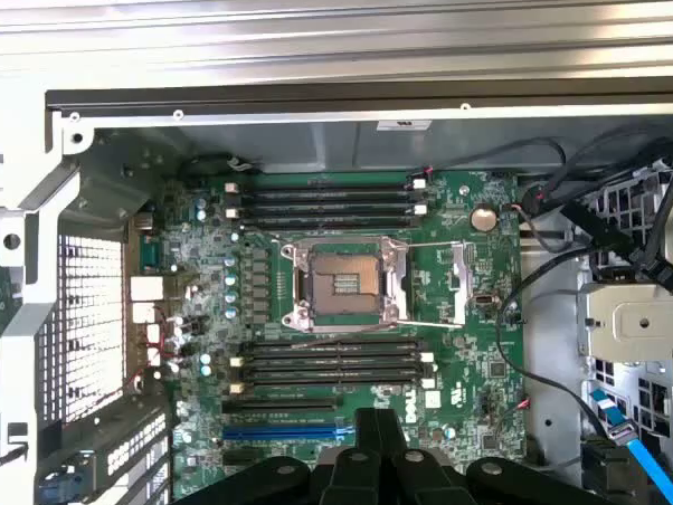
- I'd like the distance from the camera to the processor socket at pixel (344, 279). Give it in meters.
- Around 0.356 meters
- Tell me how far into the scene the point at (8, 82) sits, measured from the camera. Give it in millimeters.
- Around 390 millimeters
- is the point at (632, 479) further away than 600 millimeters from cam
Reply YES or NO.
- NO
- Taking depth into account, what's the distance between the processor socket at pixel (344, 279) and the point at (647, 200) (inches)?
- Around 8.7 inches
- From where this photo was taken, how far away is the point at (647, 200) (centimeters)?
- Around 29.4 centimeters
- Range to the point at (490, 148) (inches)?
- Around 11.6 inches
